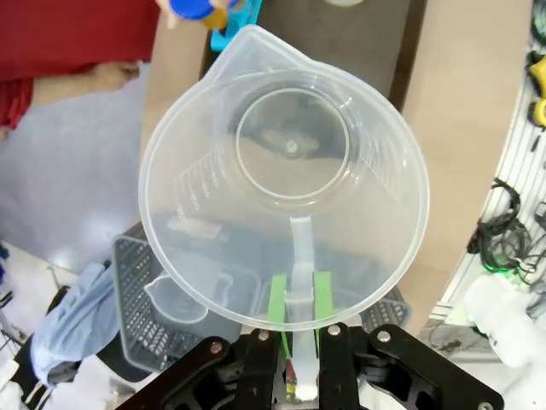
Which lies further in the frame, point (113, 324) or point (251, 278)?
point (113, 324)

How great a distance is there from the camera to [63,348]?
105.4 centimetres

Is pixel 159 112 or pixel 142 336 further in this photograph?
pixel 142 336

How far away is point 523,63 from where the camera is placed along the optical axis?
0.358 m

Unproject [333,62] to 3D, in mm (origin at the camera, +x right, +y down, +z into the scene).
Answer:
(82, -207, 400)

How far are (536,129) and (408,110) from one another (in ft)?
1.353

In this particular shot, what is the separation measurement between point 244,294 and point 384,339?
61 mm

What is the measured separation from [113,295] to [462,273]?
59.97 inches

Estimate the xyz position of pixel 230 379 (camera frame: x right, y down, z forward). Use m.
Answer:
(-0.015, 0.058, 0.095)

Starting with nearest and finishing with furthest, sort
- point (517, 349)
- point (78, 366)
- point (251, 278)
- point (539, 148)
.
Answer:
1. point (251, 278)
2. point (517, 349)
3. point (539, 148)
4. point (78, 366)

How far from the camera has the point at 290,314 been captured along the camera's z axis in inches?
4.49

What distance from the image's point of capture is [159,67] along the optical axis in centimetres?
42.2

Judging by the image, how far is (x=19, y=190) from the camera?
1623 millimetres

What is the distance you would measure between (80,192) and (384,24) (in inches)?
70.16

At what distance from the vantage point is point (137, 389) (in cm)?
226.2

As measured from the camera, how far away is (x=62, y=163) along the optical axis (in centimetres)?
151.1

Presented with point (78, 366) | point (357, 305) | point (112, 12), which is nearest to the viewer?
point (357, 305)

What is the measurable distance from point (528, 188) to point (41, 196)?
238.4cm

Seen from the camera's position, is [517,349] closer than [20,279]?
Yes

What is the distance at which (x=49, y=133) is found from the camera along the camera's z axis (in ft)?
4.743

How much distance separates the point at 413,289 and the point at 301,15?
0.509 m

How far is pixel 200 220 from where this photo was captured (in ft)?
0.454

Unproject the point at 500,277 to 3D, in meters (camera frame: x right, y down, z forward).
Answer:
(0.557, 0.167, 0.610)
